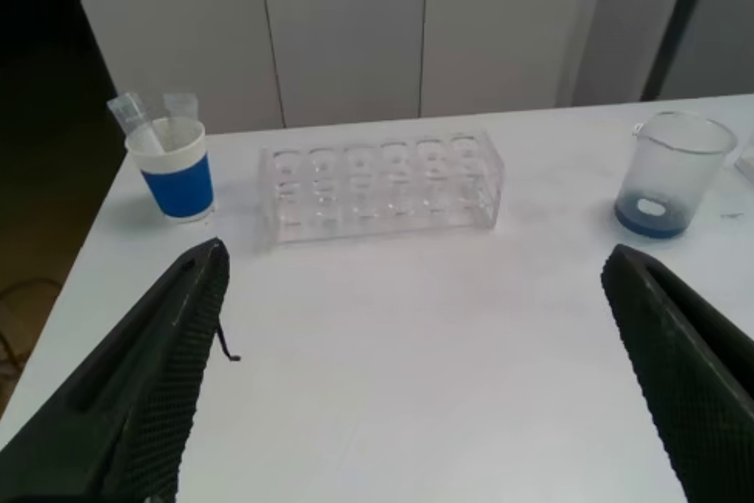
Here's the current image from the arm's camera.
Operator: open gripper how much for the blue-and-white paper cup near (x=178, y=168)? (Unit: cm) No need to be exact. Leave out the unit.
Robot: 6
Operator: Looking at this picture, how long is the blue-and-white paper cup near (x=178, y=168)? (Unit: cm) No need to be exact. Leave out the unit.
Robot: 10
